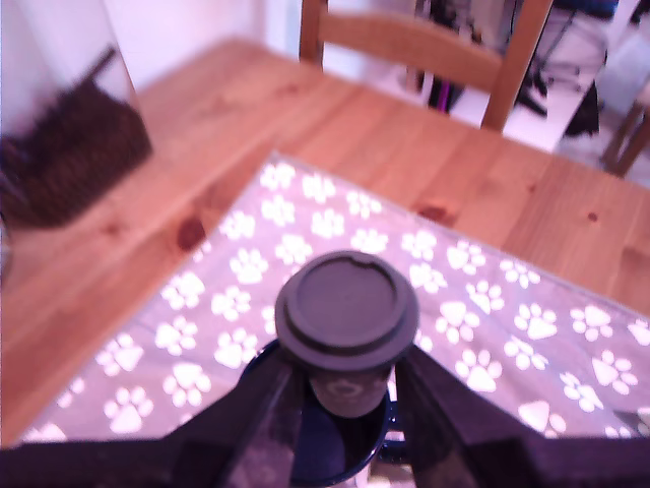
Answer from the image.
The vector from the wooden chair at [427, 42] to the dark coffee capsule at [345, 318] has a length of 623 mm.
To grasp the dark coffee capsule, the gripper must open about 30 mm.
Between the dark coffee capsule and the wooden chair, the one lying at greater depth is the wooden chair.
